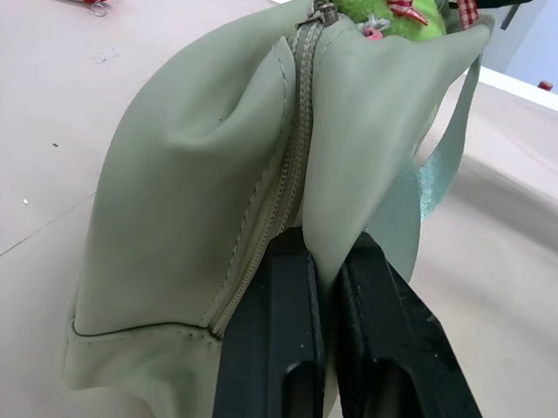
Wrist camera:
I need to know which is nearer the camera, the spot at pixel (x=546, y=154) or the spot at pixel (x=46, y=230). Format: JSON -> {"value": "spot at pixel (x=46, y=230)"}
What is the distance between the spot at pixel (x=368, y=265) and the spot at pixel (x=46, y=230), measured point to point, in m? Format: JSON -> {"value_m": 0.217}
Of the two, the spot at pixel (x=119, y=39) and the spot at pixel (x=146, y=316), which is closest to the camera? Format: JSON -> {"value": "spot at pixel (x=146, y=316)"}
